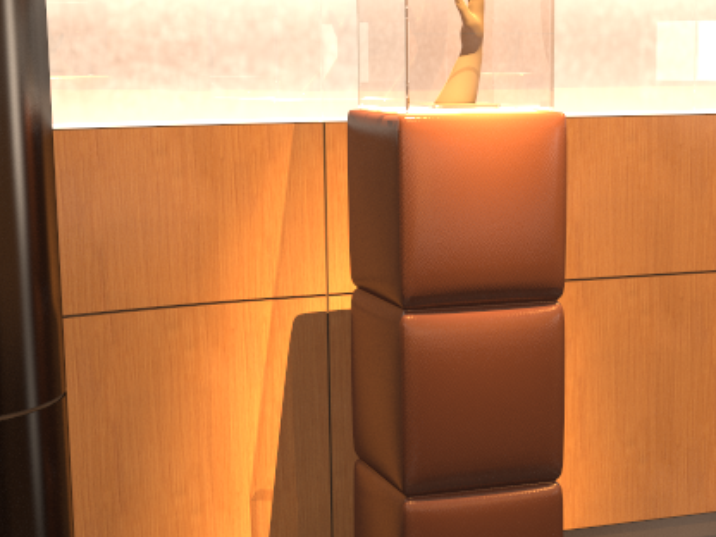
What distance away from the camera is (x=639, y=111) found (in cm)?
484

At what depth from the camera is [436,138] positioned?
12.4 feet

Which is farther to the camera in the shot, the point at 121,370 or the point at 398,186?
the point at 121,370

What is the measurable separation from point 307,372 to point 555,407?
927 mm

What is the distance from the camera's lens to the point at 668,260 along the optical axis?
493 centimetres

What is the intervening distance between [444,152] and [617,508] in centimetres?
175

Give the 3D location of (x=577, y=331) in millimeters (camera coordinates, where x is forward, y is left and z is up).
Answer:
(4867, -705, -202)

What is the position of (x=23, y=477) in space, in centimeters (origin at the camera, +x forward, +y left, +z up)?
(315, 68, -43)

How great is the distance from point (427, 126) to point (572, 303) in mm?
1274

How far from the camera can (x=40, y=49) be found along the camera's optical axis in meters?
3.17

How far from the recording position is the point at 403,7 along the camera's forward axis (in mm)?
3767

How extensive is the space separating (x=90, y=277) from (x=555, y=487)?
4.65ft

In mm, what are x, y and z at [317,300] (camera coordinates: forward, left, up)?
(4599, 120, -97)

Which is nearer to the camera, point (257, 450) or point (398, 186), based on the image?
point (398, 186)

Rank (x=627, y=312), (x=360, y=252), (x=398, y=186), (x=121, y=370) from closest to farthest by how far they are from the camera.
(x=398, y=186) < (x=360, y=252) < (x=121, y=370) < (x=627, y=312)

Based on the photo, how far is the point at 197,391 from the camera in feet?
14.8

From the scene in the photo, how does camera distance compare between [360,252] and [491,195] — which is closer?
[491,195]

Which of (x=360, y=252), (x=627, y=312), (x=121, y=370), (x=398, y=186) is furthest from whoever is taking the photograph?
(x=627, y=312)

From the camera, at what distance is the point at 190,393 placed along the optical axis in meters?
4.49

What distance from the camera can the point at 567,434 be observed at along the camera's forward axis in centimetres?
490

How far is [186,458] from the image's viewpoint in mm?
4512

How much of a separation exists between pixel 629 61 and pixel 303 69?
106 cm

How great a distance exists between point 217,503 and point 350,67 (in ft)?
4.44
